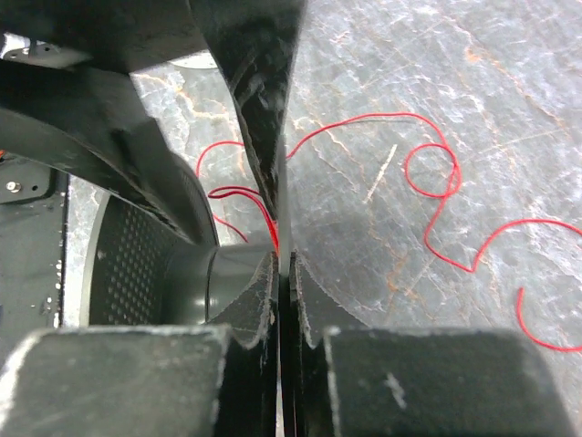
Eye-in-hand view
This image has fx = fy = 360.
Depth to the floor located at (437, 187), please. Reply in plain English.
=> Seen from the camera, the floor located at (437, 187) lies at a depth of 33.0 centimeters.
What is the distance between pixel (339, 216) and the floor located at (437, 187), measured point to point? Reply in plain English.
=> The floor located at (437, 187) lies at a distance from pixel (339, 216) of about 9.5 centimeters.
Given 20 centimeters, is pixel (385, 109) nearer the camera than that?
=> No.
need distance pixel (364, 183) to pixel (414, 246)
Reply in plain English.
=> The estimated distance from pixel (414, 246) to pixel (364, 183) is 7.4 centimeters.
